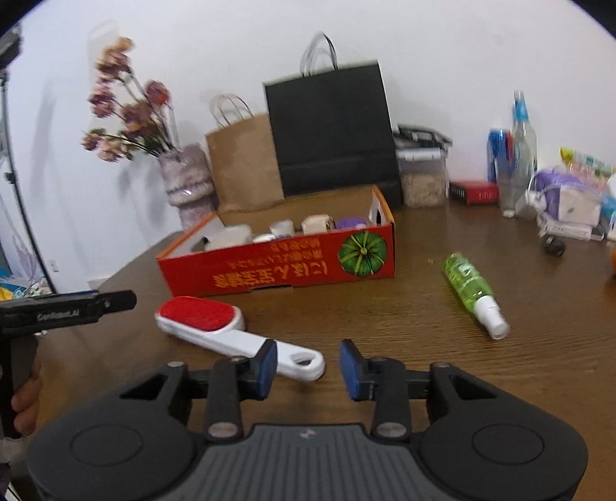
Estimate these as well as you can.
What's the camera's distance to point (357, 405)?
Roughly 0.195 m.
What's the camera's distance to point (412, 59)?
Roughly 0.484 m.
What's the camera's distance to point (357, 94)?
Roughly 0.476 m.
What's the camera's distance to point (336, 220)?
Roughly 0.540 m.
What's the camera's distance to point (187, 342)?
Roughly 0.304 m.
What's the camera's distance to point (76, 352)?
Roughly 0.323 m.
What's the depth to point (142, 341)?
Around 0.321 m.
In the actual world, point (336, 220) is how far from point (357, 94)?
roughly 0.262 m
